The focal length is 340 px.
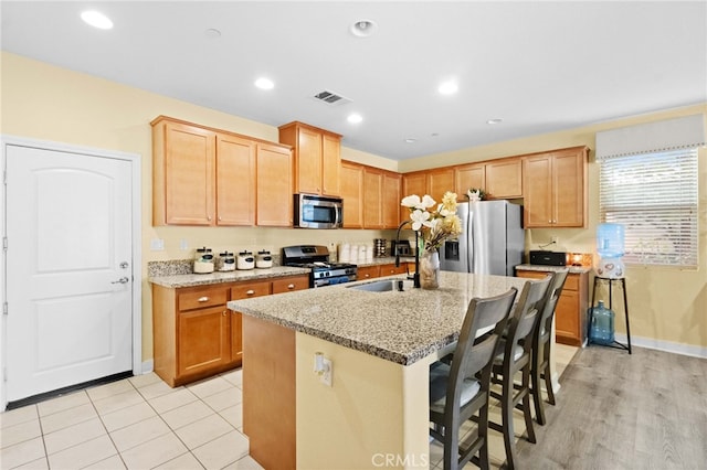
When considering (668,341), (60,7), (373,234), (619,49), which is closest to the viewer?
(60,7)

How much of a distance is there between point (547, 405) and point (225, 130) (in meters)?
3.93

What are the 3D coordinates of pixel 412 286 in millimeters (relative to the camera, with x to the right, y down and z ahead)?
(447, 389, 2576)

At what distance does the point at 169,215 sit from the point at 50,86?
1324 millimetres

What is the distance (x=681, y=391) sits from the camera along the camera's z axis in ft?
9.21

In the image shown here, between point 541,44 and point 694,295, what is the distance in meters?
3.31

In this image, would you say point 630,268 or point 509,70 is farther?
point 630,268

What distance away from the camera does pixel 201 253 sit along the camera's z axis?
357 centimetres

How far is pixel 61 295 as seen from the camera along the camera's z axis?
280 centimetres

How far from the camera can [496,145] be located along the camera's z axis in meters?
5.05

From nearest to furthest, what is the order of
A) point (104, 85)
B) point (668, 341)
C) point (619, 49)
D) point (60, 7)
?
point (60, 7) → point (619, 49) → point (104, 85) → point (668, 341)

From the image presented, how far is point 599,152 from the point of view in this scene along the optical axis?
410 centimetres

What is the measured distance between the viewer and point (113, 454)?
204 cm

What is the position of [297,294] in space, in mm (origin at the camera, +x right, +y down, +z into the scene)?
(-364, 385, 2219)

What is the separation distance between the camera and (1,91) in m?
2.55

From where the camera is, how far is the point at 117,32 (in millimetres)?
2314

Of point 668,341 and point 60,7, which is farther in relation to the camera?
point 668,341

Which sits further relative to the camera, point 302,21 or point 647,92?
point 647,92

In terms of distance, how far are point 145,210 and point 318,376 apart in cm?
269

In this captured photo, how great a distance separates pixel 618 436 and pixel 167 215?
3.85 meters

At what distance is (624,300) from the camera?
12.6 feet

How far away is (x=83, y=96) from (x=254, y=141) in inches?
59.1

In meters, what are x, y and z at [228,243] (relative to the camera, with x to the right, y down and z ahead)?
(-1.42, 0.09, 3.86)
